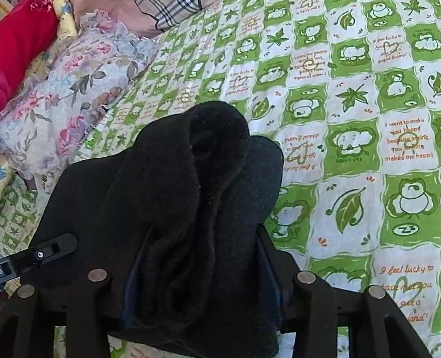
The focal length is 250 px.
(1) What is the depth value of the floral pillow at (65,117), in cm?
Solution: approx. 43.9 cm
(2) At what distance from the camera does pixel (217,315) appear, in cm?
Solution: approx. 9.5 cm
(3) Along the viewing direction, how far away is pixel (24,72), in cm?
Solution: approx. 41.5 cm
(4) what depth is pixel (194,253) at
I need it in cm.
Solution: approx. 10.0 cm
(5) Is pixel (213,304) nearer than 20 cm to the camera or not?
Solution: yep
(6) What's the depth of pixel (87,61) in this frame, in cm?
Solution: approx. 45.0 cm
